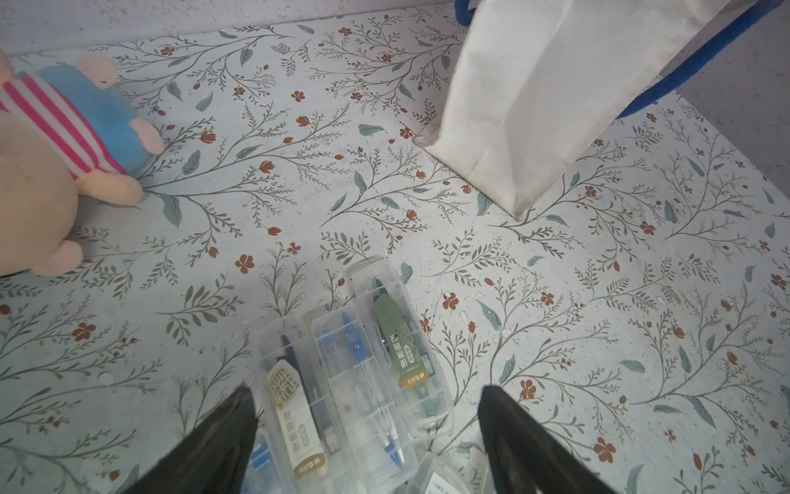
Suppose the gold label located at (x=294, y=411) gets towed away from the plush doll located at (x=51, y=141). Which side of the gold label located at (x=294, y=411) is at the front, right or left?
right
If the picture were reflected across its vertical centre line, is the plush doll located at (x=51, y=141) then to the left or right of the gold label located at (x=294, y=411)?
right
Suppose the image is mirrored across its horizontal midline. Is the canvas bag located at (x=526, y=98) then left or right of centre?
right
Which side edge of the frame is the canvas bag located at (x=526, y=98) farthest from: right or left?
left
